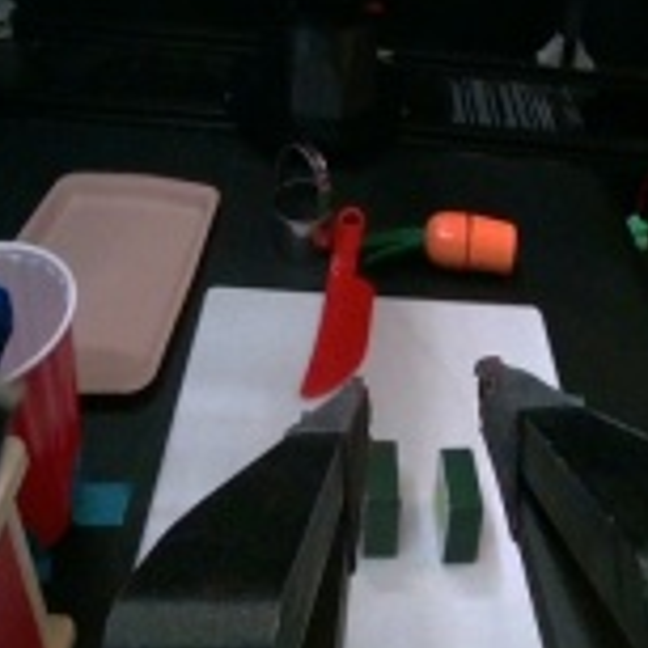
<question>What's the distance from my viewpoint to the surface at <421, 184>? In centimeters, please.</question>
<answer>~66.1 cm</answer>
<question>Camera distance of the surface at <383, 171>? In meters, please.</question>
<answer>~0.677 m</answer>
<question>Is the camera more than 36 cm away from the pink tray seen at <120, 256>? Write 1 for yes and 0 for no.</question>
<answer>1</answer>
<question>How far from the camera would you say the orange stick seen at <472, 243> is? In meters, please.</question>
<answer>~0.549 m</answer>
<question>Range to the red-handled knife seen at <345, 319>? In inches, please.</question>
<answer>~20.3 in</answer>
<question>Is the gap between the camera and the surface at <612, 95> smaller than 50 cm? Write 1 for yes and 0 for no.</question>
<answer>0</answer>
